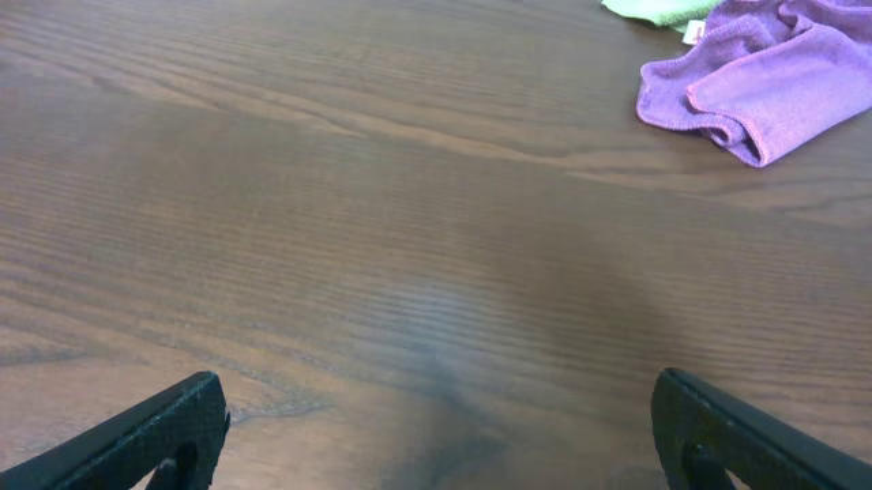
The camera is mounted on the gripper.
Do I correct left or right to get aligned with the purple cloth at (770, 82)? right
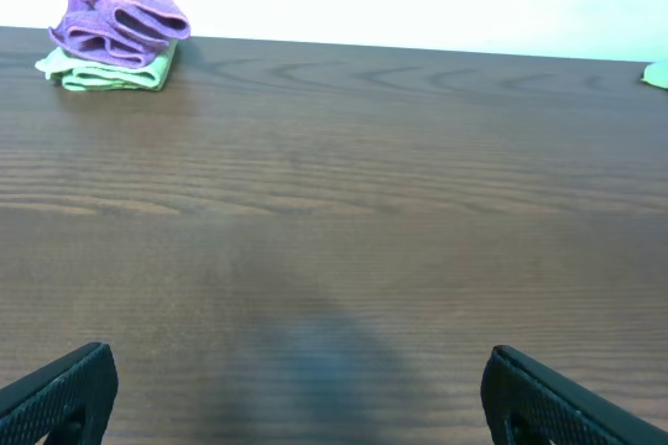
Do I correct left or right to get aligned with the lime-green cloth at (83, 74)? left
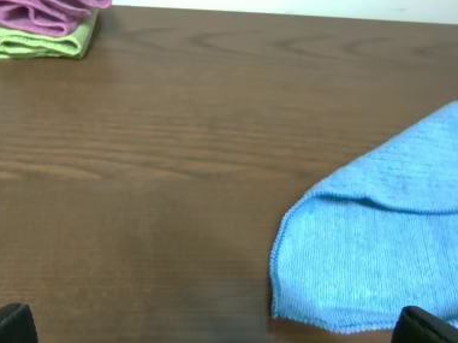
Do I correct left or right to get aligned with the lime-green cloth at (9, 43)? left
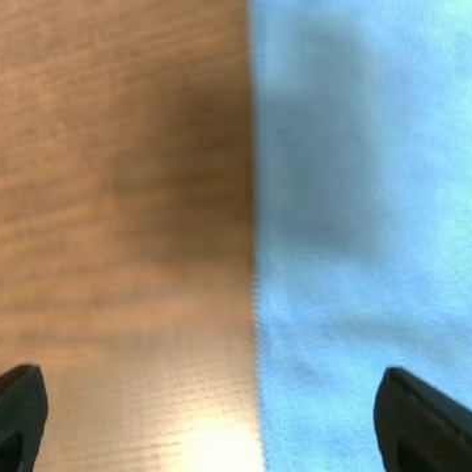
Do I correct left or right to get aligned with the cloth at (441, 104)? right
